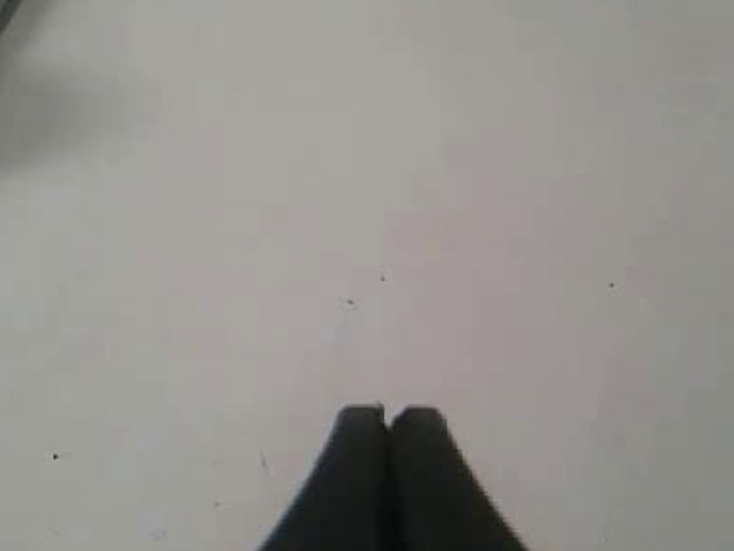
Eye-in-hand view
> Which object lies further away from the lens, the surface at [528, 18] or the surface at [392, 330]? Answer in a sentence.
Seen from the camera, of the surface at [528, 18] and the surface at [392, 330] the further one is the surface at [528, 18].
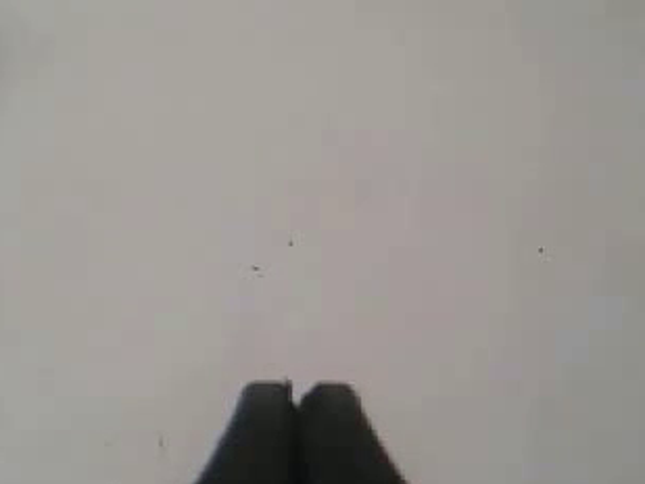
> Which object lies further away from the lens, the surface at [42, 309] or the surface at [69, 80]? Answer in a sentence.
Seen from the camera, of the surface at [42, 309] and the surface at [69, 80] the further one is the surface at [69, 80].
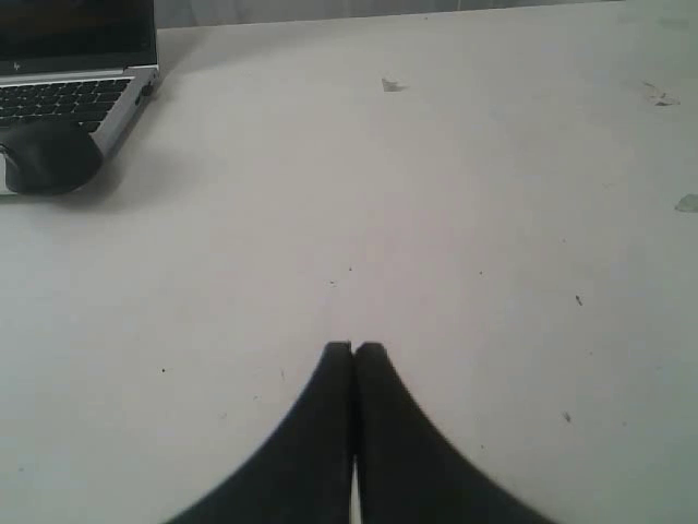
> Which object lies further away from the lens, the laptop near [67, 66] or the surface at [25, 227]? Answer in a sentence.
Seen from the camera, of the laptop near [67, 66] and the surface at [25, 227] the further one is the laptop near [67, 66].
